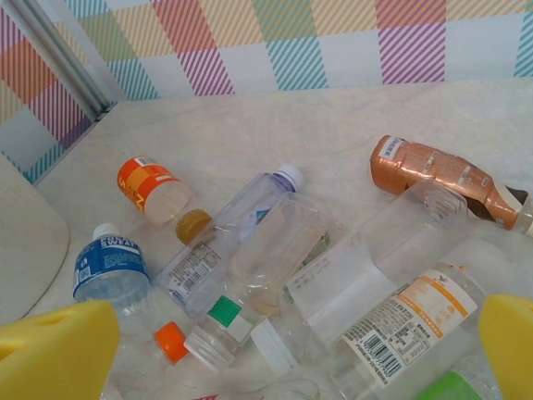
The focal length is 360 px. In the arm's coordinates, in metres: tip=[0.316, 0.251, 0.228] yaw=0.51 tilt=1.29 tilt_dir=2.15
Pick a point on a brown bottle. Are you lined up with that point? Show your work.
Brown bottle: pixel (444, 178)
Spot straight below the gripper: below the image
Error right in the image ≈ 0.098 m
Error up in the image ≈ 0.190 m
Image right, in the arm's axes = (cos(yaw), sin(yaw)) = (cos(0.51), sin(0.51)) = (0.873, 0.488)
Image up, in the arm's axes = (-sin(yaw), cos(yaw)) = (-0.488, 0.873)
Move = error right * image right + error up * image up = 0.098 * (0.873, 0.488) + 0.190 * (-0.488, 0.873) = (-0.007, 0.214) m
New position = tip + move = (0.316, 0.251) + (-0.007, 0.214) = (0.309, 0.465) m
Distance to move = sqrt((-0.007)^2 + 0.214^2) = 0.214 m
Lined up (within 0.02 m)? 0.214 >= 0.02, so no
